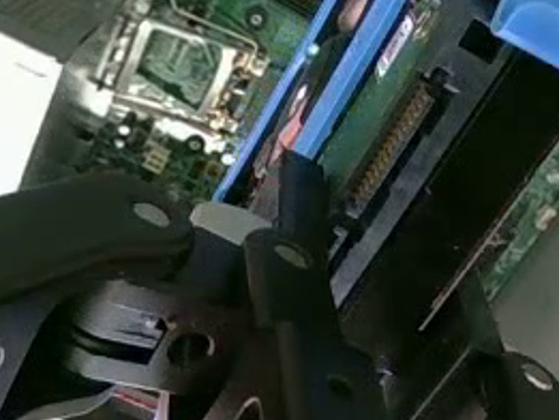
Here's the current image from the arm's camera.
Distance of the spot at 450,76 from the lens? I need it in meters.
0.127 meters.
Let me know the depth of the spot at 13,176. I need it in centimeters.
32.3 centimeters.
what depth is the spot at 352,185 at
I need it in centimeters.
13.7 centimeters.
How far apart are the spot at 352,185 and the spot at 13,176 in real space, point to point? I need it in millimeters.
217 millimeters.
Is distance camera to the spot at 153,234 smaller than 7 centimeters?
No.
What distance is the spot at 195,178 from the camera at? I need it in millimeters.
473 millimeters.
